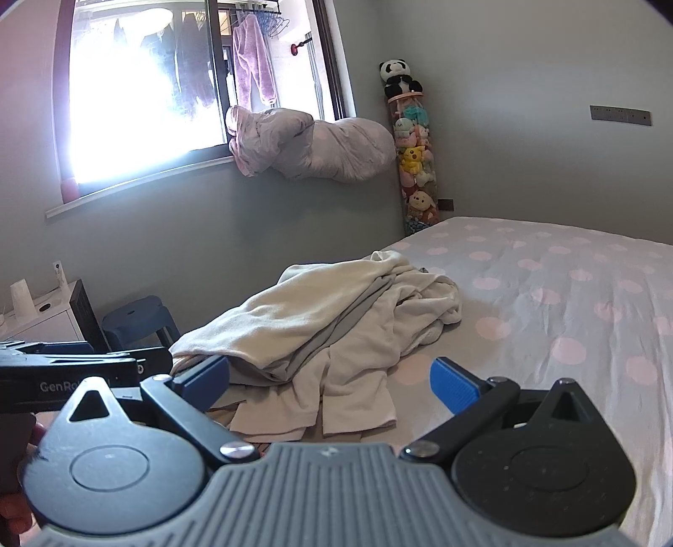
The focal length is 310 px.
<question>Is the spot at column 303, row 154 less than 0.8 meters out from the lens?</question>
<answer>No</answer>
<question>Is the spot at column 410, row 349 less than 1 meter out from the lens?</question>
<answer>Yes</answer>
<question>Could you work out the distance between the spot at column 303, row 154 and the spot at column 241, row 72? A rough figure will do.</question>
<answer>1.5 meters</answer>
<question>In this image, which is closer: the spot at column 100, row 203 or the spot at column 241, row 72?</question>
<answer>The spot at column 100, row 203</answer>
<question>I wonder if the spot at column 231, row 418 is further away from the camera than the spot at column 355, row 27.</question>
<answer>No</answer>
<question>Not the pixel distance, the real one: how far is the spot at column 355, row 27 from the spot at column 231, row 418? A rough figure will do.</question>
<answer>2.5 meters</answer>
